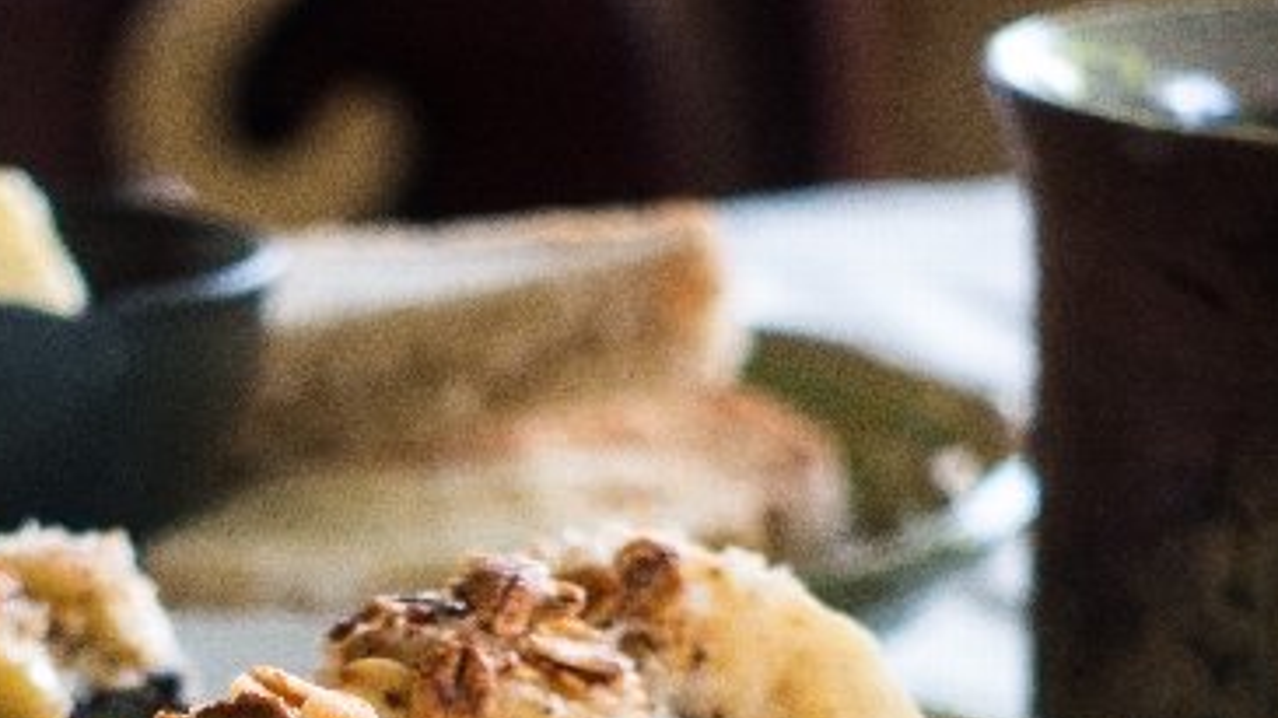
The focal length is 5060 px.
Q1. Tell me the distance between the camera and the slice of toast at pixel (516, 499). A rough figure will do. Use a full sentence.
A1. The distance between the lens and the slice of toast at pixel (516, 499) is 26 in.

